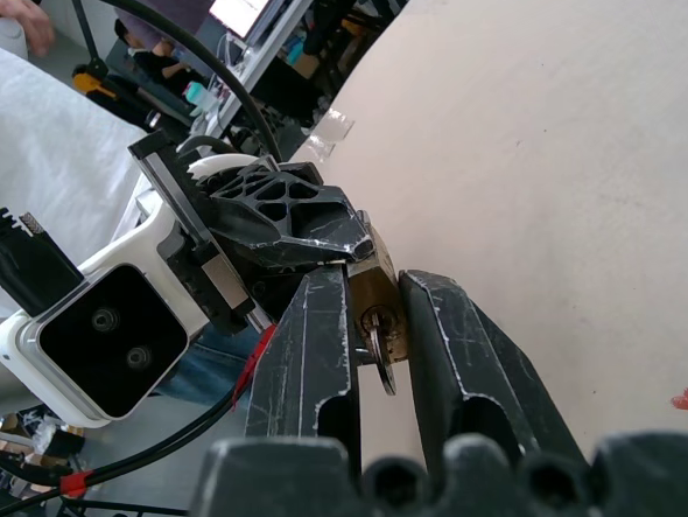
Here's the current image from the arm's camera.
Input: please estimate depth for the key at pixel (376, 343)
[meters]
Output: around 0.10 meters
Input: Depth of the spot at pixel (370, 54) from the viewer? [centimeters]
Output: around 60 centimeters
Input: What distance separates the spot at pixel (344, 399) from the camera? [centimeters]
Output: around 6 centimeters
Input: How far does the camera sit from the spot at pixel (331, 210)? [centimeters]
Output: around 12 centimeters
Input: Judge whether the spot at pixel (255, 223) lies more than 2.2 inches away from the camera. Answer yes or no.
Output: yes
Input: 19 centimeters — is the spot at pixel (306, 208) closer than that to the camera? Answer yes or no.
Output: yes
